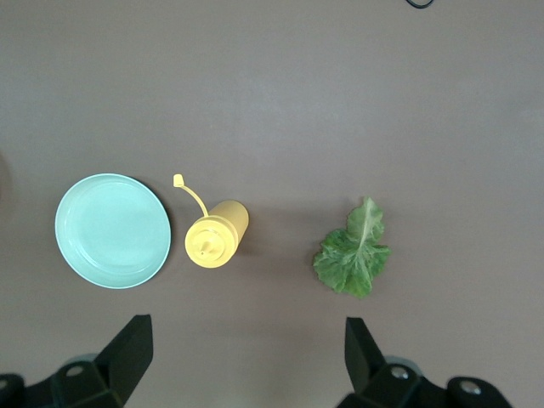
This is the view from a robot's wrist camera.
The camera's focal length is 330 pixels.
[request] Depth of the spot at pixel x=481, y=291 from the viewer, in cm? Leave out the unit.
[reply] 56.3
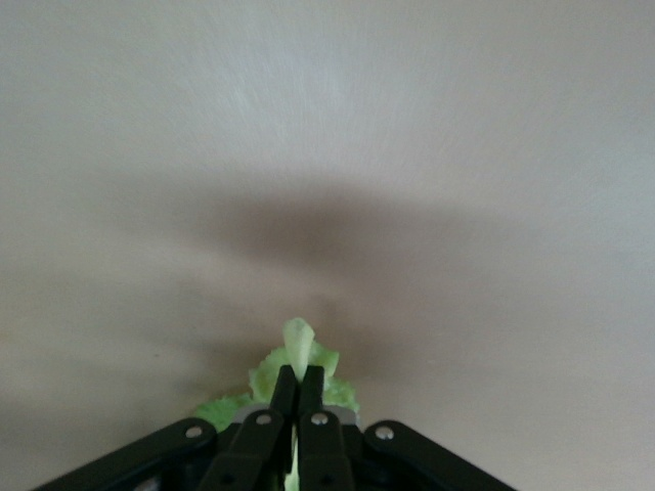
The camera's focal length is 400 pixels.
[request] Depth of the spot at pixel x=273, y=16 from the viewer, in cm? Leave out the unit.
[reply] 17.7
